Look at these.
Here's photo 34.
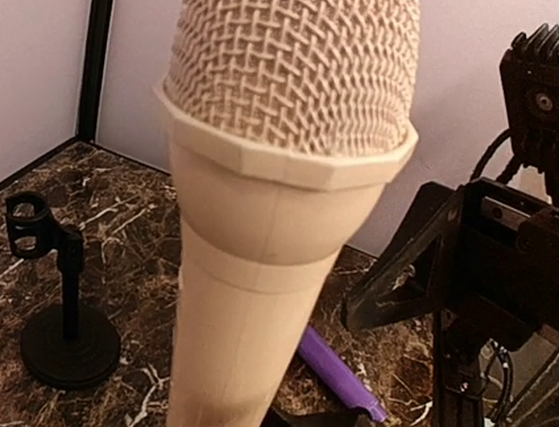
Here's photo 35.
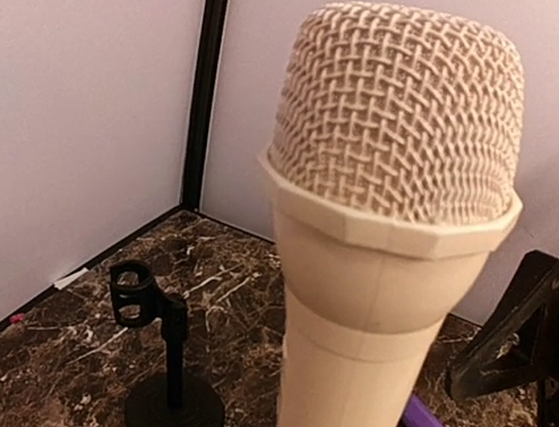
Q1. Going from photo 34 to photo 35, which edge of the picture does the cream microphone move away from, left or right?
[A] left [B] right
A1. [A] left

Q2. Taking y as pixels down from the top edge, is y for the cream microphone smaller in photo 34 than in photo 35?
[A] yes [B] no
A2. [A] yes

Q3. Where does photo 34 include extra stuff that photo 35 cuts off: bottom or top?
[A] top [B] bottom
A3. [B] bottom

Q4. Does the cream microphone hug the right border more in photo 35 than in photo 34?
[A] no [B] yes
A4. [B] yes

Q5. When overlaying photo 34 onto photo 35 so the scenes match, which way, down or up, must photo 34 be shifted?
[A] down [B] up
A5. [A] down

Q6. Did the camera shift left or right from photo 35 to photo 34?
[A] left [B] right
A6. [B] right

